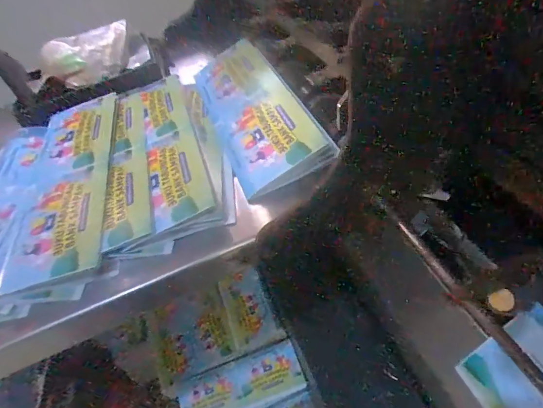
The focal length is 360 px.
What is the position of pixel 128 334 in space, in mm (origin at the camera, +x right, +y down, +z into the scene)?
(-419, 383, 1063)

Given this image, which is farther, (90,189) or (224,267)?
(224,267)

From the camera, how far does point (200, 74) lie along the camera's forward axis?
604 millimetres

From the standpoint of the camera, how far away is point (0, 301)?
365 millimetres

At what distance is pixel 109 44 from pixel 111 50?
0.74 inches

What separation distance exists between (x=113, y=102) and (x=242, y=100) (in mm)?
202

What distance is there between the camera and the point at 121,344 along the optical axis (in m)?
1.085

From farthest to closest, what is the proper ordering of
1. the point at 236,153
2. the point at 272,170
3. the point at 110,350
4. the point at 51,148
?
the point at 110,350
the point at 51,148
the point at 236,153
the point at 272,170

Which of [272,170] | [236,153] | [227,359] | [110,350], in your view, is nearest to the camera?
[272,170]

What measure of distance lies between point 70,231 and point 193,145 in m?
0.167

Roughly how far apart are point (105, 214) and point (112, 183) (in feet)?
0.169

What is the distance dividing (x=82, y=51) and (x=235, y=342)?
2.464ft

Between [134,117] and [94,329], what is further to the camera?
[94,329]

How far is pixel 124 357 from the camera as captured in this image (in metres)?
1.102

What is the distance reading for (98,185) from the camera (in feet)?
1.396

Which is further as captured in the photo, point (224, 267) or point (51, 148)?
point (224, 267)

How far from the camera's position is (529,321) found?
12.76 inches

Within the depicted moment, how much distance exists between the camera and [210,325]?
1.010 m

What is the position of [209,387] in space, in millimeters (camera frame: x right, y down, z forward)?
(-159, 470, 929)

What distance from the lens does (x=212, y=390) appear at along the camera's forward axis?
929mm

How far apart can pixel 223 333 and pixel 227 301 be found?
0.085m

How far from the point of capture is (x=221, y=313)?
101.9 centimetres

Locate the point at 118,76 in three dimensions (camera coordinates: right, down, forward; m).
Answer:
(-0.241, -0.201, 0.573)
